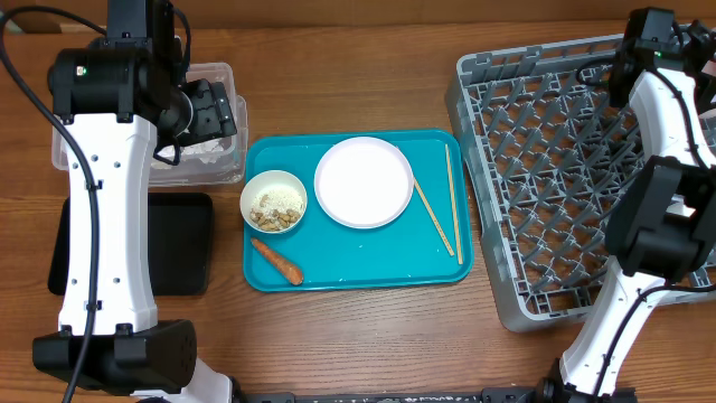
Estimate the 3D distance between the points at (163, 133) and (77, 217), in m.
0.169
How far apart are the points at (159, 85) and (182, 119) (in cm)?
10.4
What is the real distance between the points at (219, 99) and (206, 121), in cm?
3.9
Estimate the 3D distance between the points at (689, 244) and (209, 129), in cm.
55.2
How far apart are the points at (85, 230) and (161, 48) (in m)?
0.200
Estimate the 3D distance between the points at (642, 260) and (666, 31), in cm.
35.5
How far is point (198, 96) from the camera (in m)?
0.600
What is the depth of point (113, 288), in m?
0.403
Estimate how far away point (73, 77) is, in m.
0.416
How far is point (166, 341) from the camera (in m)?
0.432
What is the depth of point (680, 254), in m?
0.557
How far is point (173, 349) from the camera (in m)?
0.450
